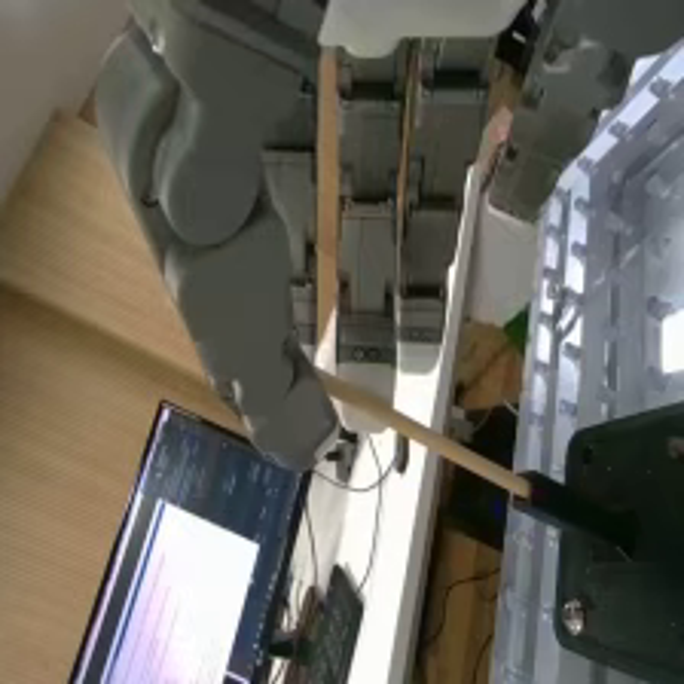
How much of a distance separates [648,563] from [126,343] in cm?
255.7

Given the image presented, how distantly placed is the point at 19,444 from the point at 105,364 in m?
0.541

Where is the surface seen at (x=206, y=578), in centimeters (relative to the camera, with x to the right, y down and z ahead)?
(-26.4, 33.9, 78.5)

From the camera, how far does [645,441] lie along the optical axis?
15.7 cm

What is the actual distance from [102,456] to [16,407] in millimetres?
509

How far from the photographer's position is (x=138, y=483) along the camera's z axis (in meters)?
0.813

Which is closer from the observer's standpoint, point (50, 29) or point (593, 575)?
point (593, 575)

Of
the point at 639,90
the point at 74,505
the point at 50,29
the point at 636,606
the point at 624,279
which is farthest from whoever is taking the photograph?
the point at 74,505

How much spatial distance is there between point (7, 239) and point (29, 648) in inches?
64.86

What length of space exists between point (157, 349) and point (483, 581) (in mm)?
1867

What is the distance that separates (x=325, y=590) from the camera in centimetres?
80.3

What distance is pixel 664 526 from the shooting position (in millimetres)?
142

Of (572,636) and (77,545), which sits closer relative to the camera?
(572,636)

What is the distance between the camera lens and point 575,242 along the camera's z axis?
9.82 inches

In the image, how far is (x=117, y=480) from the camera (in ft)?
7.710

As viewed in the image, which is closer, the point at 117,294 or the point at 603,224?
the point at 603,224

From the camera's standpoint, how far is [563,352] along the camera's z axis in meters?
0.235

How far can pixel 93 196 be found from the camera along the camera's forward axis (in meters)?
2.371

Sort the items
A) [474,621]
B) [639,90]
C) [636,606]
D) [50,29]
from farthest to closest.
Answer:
[50,29], [474,621], [639,90], [636,606]

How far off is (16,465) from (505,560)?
2.843 m

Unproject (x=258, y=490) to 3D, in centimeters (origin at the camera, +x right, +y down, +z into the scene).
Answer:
(-17.3, 22.1, 81.8)

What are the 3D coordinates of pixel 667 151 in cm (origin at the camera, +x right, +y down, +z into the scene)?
(15.9, -7.1, 20.6)

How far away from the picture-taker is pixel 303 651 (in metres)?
0.776
